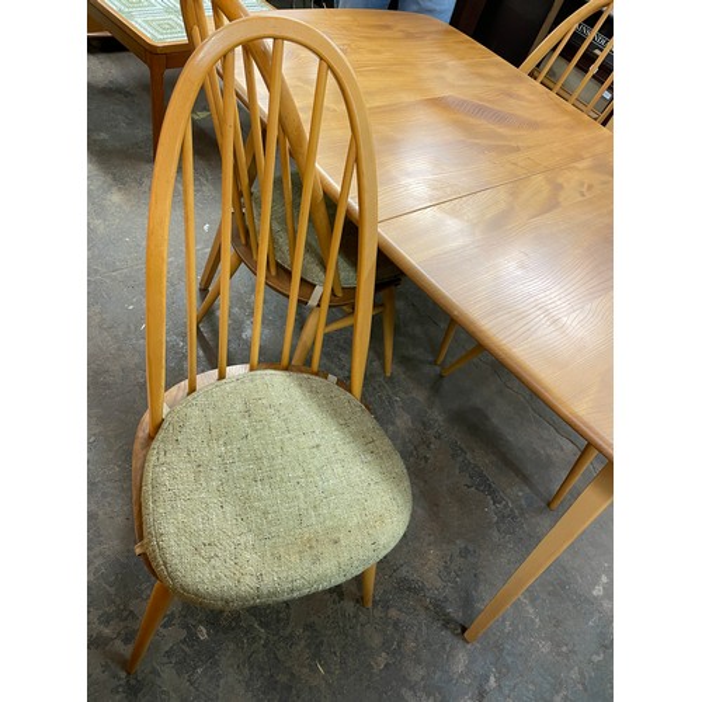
**Ignore everything else; how wide is the green upholstered seat cushion near <268, 492>? Reply in plain English.**
37.6 centimetres wide.

**Measure the straight-line distance from the wooden furniture leg near <549, 548> to the wooden dining chair near <261, 419>. Reply in plain English.**
Looks like 49.3 centimetres.

